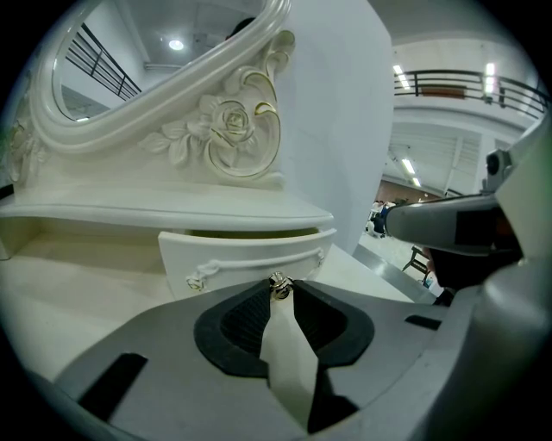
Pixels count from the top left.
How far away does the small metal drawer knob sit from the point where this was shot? About 9.9 cm from the camera.
